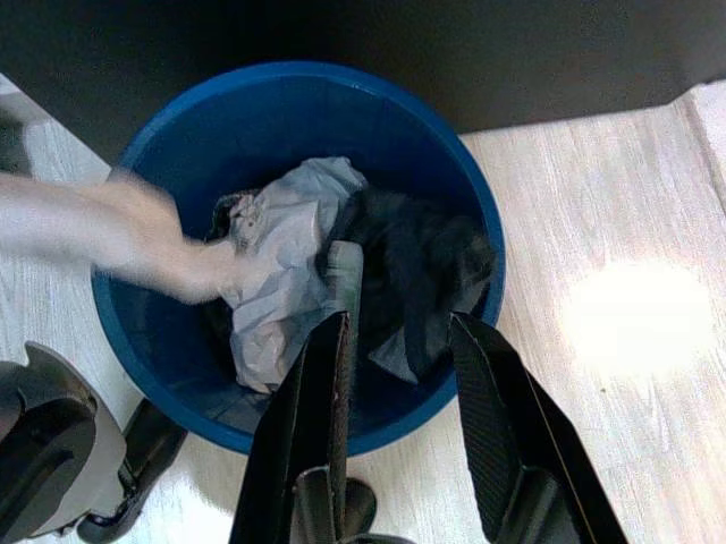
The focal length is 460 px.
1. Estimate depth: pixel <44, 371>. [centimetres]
28.9 centimetres.
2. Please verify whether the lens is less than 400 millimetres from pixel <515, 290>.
nope
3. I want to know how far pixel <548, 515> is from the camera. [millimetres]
Somewhere near 68 millimetres.
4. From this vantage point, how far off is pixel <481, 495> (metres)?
About 0.086 metres.
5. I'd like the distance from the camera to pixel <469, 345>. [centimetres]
Estimated at 9.9 centimetres.
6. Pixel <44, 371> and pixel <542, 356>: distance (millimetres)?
Best guess: 566 millimetres.
